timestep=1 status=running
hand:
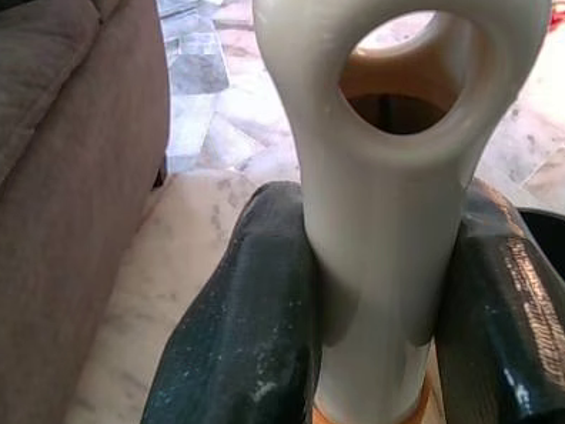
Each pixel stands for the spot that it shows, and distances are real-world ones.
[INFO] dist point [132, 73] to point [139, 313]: 43 centimeters
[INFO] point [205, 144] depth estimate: 143 centimeters
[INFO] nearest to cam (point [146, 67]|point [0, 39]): point [0, 39]
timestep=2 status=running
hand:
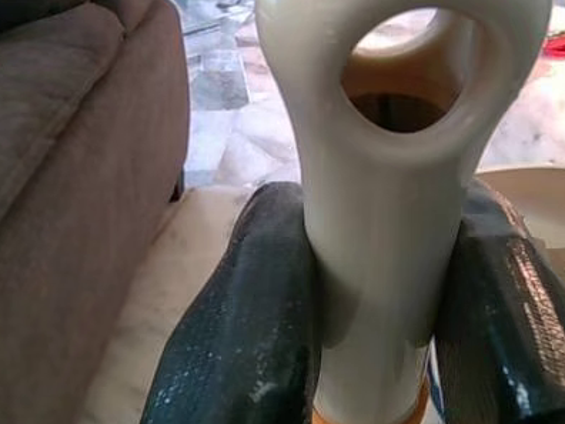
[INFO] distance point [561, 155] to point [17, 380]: 119 centimeters
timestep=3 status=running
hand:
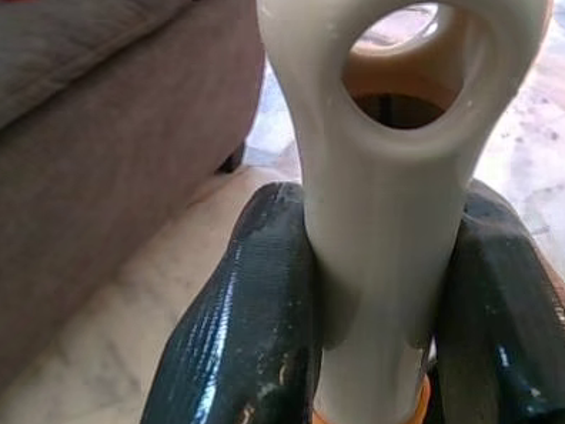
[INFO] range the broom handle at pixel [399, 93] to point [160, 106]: 87 centimeters
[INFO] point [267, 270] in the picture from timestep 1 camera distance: 7 centimeters
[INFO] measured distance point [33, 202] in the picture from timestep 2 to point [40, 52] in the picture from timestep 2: 25 centimeters
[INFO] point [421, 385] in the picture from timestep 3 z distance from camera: 10 centimeters
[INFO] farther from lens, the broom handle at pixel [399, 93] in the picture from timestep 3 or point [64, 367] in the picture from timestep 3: point [64, 367] in the picture from timestep 3
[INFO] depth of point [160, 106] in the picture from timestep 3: 90 centimeters
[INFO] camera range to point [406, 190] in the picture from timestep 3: 6 centimeters
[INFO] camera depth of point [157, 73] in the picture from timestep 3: 87 centimeters
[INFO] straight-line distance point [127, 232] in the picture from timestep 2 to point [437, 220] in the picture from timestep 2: 91 centimeters
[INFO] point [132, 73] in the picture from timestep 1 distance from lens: 100 centimeters
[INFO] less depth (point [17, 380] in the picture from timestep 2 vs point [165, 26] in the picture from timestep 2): point [17, 380] in the picture from timestep 2
